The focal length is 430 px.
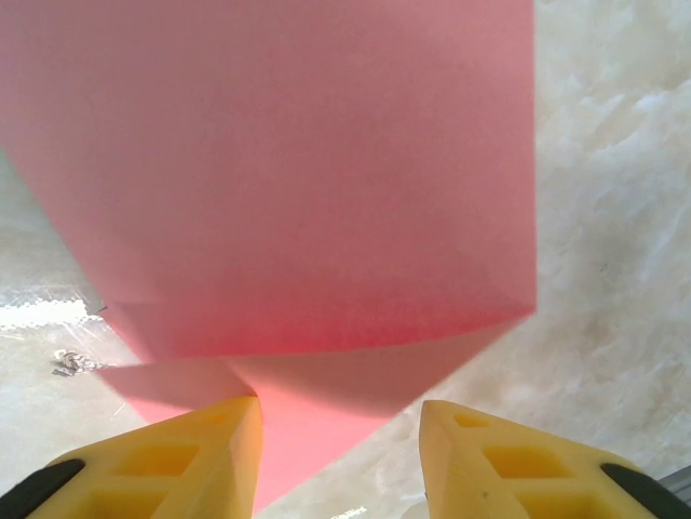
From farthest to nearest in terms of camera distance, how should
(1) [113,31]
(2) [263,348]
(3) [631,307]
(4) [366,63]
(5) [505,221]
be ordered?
(3) [631,307] > (5) [505,221] > (2) [263,348] > (4) [366,63] > (1) [113,31]

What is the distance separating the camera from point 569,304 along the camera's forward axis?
0.619 ft

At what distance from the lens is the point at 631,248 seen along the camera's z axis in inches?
7.51

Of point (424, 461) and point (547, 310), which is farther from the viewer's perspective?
point (547, 310)

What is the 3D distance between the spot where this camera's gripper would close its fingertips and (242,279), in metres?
0.04

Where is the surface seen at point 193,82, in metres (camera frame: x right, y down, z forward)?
(-0.031, -0.039, 0.091)

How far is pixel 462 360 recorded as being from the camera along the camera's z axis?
0.568 feet

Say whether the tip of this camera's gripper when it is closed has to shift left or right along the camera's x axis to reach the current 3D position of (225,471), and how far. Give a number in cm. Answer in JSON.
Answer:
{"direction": "left", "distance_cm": 1.9}

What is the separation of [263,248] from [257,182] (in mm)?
18

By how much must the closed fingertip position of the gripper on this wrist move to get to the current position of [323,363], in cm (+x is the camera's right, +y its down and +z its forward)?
(-0.6, -0.1, 4.6)

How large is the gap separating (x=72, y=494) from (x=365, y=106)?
98mm

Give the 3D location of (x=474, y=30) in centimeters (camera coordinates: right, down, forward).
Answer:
(3.6, -6.2, 11.3)

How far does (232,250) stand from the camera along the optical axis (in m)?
0.11

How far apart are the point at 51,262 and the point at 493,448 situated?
0.10 meters

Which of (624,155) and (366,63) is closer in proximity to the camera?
(366,63)

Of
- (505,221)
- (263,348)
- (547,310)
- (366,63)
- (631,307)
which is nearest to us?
(366,63)

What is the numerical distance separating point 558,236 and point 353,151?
0.10 meters

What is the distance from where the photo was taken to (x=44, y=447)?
0.11m

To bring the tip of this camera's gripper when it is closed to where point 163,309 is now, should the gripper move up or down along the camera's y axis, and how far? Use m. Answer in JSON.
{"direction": "up", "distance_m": 0.022}

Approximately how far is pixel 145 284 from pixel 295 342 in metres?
0.05

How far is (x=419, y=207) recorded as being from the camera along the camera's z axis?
0.425ft

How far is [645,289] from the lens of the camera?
0.693 feet

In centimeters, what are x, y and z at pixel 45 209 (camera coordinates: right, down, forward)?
(-6.3, -1.2, 9.1)

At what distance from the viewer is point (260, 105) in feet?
0.32

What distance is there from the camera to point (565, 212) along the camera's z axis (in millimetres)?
161

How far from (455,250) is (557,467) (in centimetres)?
8.6

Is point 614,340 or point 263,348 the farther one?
point 614,340
